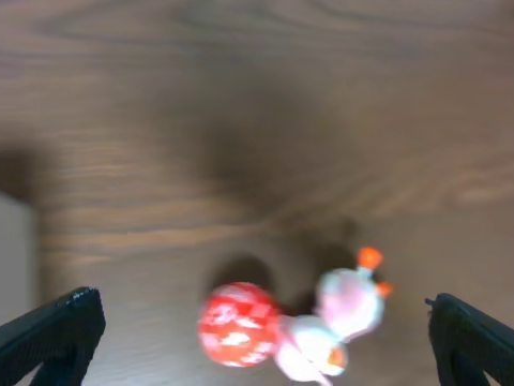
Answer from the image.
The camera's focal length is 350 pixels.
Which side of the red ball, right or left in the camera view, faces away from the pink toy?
left
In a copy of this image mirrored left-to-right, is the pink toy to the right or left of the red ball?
left
